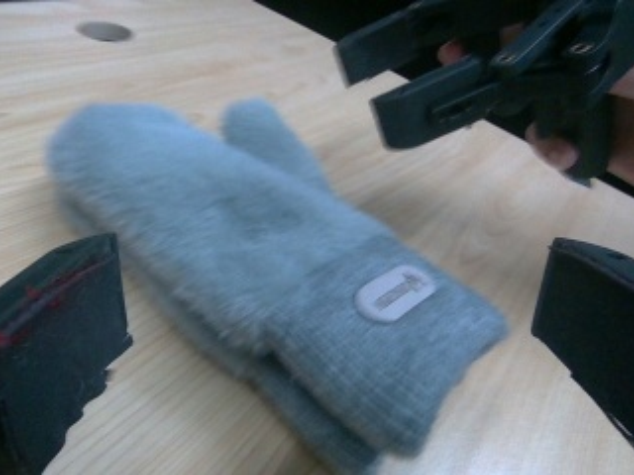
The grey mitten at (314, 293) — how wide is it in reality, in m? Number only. 0.077
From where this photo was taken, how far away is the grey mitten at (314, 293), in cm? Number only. 16.0
